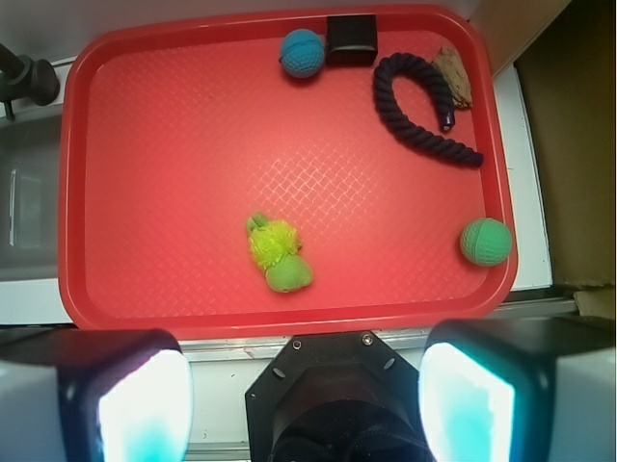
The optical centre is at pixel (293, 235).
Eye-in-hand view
### The camera defines the axes x right, y up, z backward. What's the position of the ball relative to it in centimeters?
0.9, 16.7, -28.6

